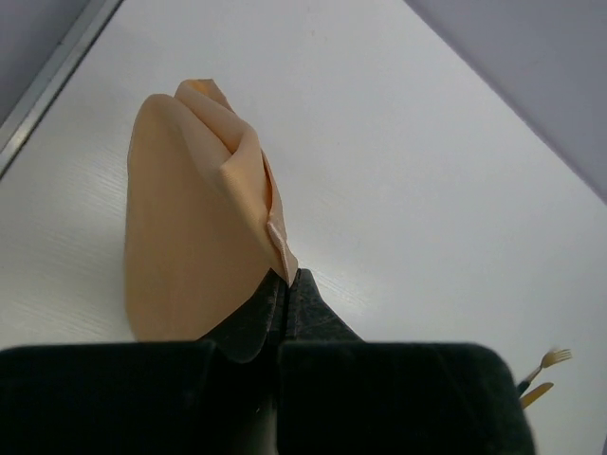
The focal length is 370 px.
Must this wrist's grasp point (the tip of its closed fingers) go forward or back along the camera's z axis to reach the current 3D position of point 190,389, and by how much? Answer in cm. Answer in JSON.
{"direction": "back", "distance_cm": 11.6}

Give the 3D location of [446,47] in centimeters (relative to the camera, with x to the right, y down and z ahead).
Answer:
(21.1, -27.9, 55.4)

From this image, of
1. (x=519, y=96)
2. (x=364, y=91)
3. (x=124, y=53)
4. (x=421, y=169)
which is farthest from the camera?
(x=519, y=96)

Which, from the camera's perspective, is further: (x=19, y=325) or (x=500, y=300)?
(x=500, y=300)

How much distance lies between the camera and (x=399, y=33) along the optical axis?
515 mm

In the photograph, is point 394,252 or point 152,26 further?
point 394,252

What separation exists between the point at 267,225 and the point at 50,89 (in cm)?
33.0

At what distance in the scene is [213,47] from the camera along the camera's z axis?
1.328 ft

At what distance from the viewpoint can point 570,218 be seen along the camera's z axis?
0.700m

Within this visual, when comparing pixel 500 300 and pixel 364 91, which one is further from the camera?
pixel 500 300

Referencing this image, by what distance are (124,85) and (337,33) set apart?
0.876 feet

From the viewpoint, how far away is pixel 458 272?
1.885 ft

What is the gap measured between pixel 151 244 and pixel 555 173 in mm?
705

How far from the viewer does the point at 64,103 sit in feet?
1.138

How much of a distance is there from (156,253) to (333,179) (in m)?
0.247

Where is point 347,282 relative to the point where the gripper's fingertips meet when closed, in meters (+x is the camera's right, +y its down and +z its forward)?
(0.060, 0.048, 0.339)

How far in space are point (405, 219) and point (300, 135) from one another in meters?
0.193

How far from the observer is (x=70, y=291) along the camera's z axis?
35.2 cm

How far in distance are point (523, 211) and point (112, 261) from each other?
63.4 cm

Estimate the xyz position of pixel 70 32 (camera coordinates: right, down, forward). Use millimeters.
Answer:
(-228, -194, 355)

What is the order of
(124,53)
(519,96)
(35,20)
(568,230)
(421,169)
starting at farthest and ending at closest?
(568,230), (519,96), (421,169), (124,53), (35,20)

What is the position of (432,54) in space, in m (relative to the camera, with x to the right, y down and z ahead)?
(0.185, -0.262, 0.541)

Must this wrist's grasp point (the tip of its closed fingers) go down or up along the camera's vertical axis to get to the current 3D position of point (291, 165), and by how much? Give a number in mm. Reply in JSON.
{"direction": "up", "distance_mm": 98}

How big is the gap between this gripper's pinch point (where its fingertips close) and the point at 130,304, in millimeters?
277

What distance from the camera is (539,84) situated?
569 mm

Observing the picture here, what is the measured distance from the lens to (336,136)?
0.475 meters

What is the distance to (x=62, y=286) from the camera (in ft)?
1.144
